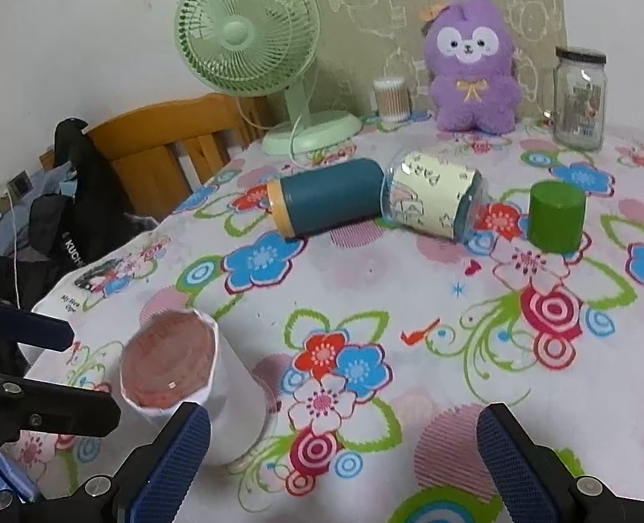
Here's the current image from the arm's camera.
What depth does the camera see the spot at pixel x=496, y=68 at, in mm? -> 446 millimeters
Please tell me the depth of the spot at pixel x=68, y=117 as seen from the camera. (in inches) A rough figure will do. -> 34 inches
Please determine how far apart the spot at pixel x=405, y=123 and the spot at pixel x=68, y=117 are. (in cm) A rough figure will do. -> 92 centimeters
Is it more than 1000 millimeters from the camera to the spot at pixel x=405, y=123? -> no
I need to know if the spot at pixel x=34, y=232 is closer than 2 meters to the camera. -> yes
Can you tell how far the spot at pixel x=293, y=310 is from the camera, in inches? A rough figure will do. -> 11 inches
